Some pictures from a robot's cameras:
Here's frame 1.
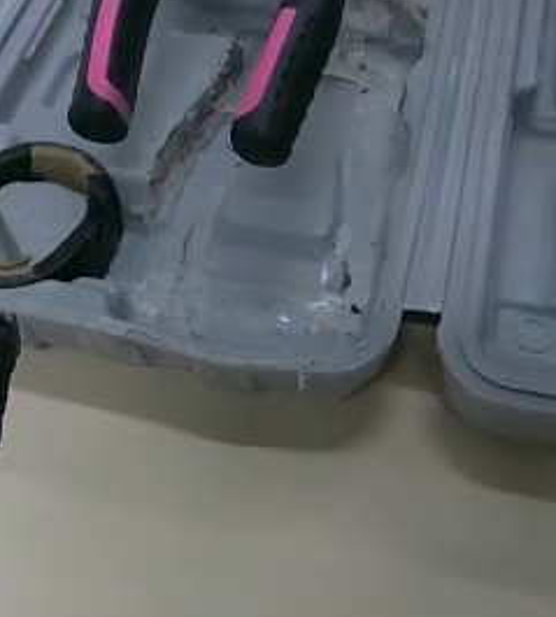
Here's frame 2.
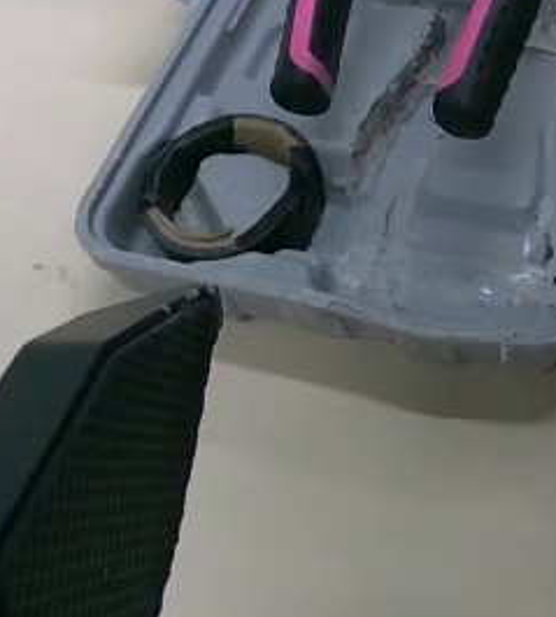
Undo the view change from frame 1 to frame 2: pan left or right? Right
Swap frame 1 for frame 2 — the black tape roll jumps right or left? Right
